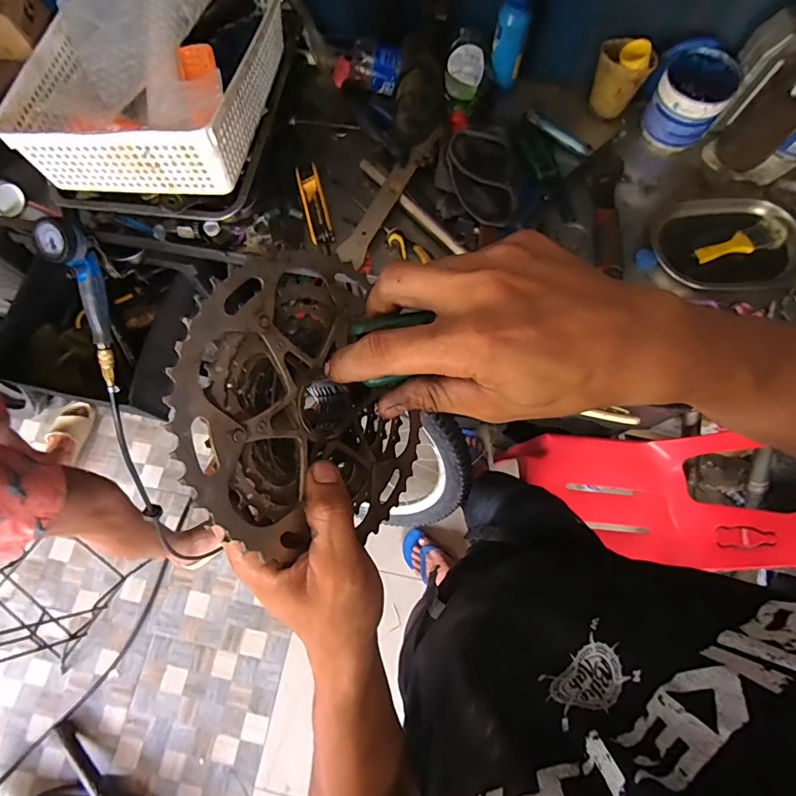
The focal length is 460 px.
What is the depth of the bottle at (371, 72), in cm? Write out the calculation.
Edge pixels: (336, 61), (401, 73)
Actual span across the line of sight ≈ 10.6 cm
Apparent span = sqrt((401 - 336)^2 + (73 - 61)^2) = 66 px
Distance from the camera = focal length * actual span / apparent span = 460 * 10.6 / 66 = 73.9 cm
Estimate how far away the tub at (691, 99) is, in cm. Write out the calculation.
Edge pixels: (723, 51), (652, 144)
Actual span across the line of sight ≈ 18.1 cm
Apparent span = sqrt((723 - 652)^2 + (144 - 51)^2) = 117 px
Distance from the camera = focal length * actual span / apparent span = 460 * 18.1 / 117 = 71.2 cm
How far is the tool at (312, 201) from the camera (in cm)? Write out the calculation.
Edge pixels: (307, 166), (328, 251)
Actual span across the line of sight ≈ 13.3 cm
Apparent span = sqrt((328 - 307)^2 + (251 - 166)^2) = 88 px
Distance from the camera = focal length * actual span / apparent span = 460 * 13.3 / 88 = 69.5 cm
